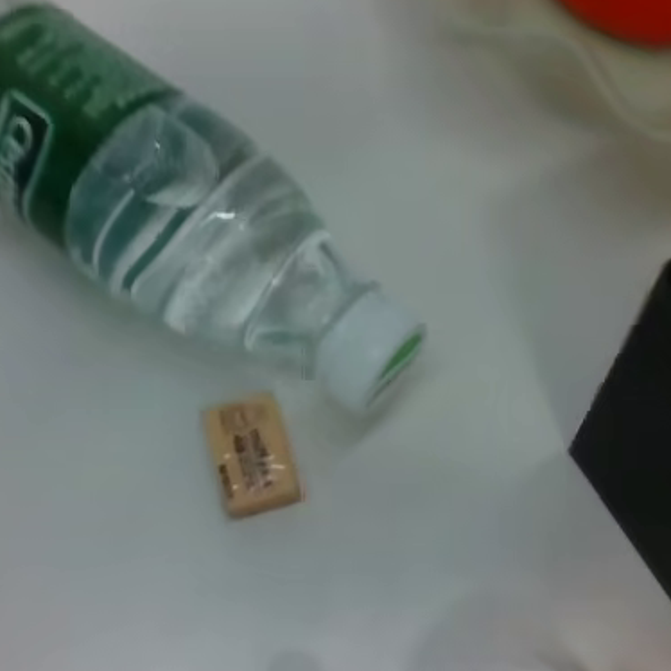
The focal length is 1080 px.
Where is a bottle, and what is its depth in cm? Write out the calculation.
Position in the image: (156, 196)
Endpoints: (88, 275), (217, 114)
Span in the image = √((217 − 88)² + (275 − 114)²) = 206 px
Physical span ≈ 5.8 cm
Depth = focal length × physical span / span in the image = 1080 × 5.8 / 206 = 30.4 cm
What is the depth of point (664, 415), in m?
0.24
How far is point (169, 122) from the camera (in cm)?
29.9
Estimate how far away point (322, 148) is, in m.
0.36
